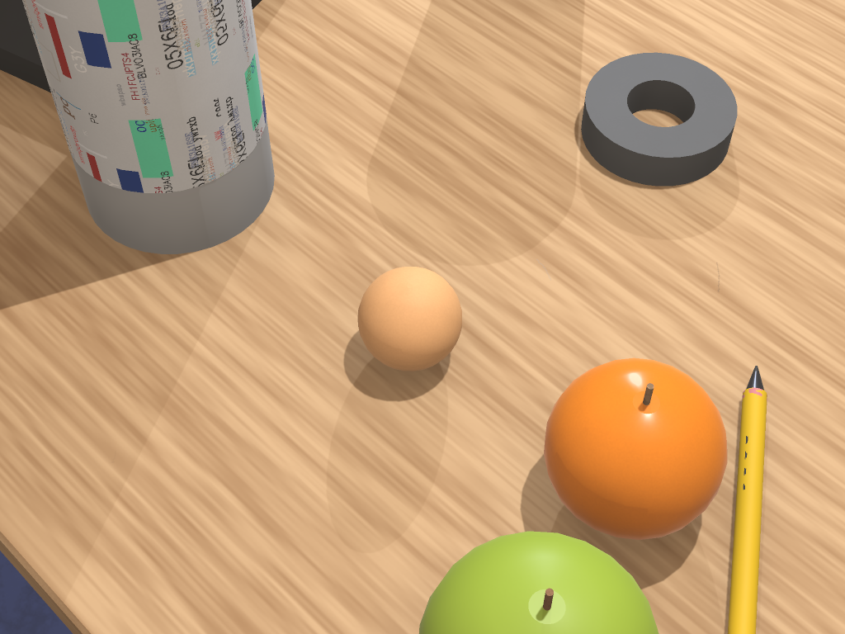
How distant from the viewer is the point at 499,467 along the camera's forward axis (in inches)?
19.62

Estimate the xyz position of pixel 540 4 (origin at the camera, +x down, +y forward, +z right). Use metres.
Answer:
(-0.166, 0.669, 0.062)

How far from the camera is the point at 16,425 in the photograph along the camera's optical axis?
0.510 meters

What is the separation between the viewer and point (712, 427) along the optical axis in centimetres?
44.8

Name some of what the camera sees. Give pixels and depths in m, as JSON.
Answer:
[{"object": "ball", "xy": [410, 319], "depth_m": 0.495}]

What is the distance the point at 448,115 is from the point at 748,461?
0.231m

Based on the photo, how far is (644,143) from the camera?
58.0 cm

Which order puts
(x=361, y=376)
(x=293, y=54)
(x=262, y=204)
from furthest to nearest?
(x=293, y=54)
(x=262, y=204)
(x=361, y=376)

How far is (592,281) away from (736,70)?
0.527 ft

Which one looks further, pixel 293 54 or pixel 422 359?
pixel 293 54

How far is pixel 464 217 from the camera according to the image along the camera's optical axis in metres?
0.578

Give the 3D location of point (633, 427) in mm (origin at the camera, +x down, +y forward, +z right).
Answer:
(38, 439, 73)

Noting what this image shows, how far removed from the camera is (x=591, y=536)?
480 mm

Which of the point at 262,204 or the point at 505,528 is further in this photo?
the point at 262,204

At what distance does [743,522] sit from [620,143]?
0.192 meters

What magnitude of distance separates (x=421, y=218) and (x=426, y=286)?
0.277 ft

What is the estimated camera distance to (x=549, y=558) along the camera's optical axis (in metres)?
0.397

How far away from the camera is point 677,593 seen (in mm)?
466
